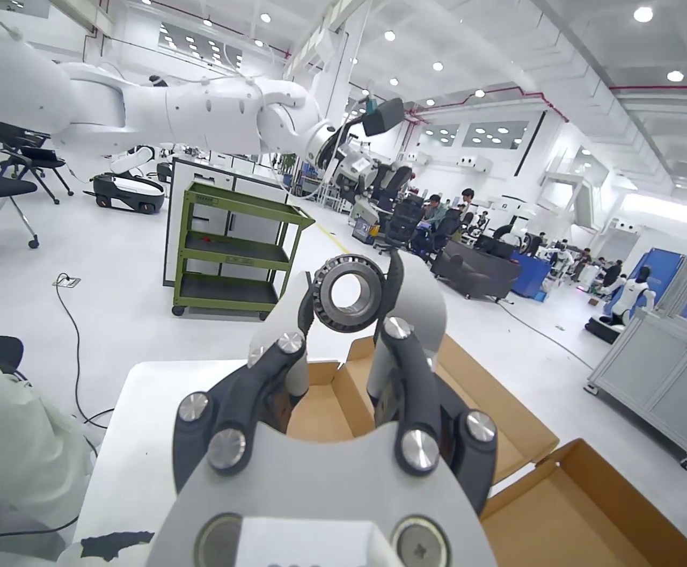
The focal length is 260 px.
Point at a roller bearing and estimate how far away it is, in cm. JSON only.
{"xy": [344, 319], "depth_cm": 13.1}
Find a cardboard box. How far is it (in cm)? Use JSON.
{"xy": [571, 513], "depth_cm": 27.3}
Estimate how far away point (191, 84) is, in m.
0.369
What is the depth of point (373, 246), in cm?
400.1
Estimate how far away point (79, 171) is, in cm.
306.9
